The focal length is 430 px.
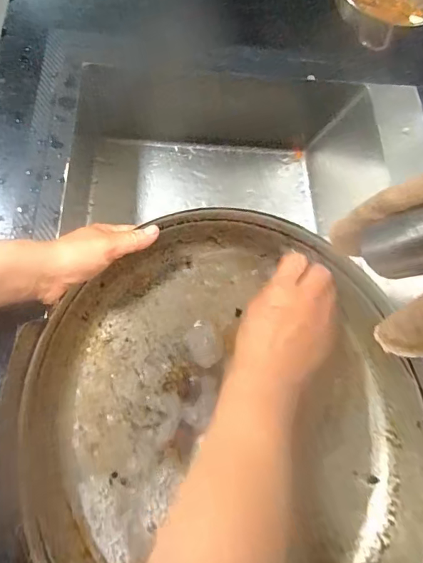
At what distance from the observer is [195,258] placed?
479 millimetres

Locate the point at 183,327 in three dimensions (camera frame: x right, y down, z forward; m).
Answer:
(-0.035, 0.033, 0.475)

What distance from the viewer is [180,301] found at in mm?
477

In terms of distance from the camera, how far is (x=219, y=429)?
1.297ft

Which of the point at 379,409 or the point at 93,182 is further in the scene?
the point at 93,182

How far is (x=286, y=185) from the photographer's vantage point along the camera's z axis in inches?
26.22

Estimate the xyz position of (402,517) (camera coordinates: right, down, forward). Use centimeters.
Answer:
(14.6, 17.0, 48.5)

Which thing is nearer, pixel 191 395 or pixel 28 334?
pixel 28 334

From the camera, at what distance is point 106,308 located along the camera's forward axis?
454 millimetres

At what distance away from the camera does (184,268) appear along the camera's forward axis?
0.48 m

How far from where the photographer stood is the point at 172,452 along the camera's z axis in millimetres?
461

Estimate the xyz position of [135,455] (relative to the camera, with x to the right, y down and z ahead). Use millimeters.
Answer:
(-77, 137, 453)

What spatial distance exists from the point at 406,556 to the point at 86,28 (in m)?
0.59

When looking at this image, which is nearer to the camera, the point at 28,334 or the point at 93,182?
the point at 28,334

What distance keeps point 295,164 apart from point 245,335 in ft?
1.11

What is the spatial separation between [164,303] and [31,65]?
1.029ft

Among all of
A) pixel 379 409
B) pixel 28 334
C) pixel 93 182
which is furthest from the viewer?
pixel 93 182

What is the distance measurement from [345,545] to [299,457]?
0.209 ft

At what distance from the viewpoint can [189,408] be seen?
18.41 inches

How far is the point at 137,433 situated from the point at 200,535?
0.446 feet

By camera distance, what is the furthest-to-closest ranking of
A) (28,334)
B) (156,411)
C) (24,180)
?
(156,411) > (24,180) > (28,334)

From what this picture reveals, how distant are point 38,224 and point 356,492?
1.222 feet

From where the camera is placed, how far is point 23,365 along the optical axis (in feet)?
1.25
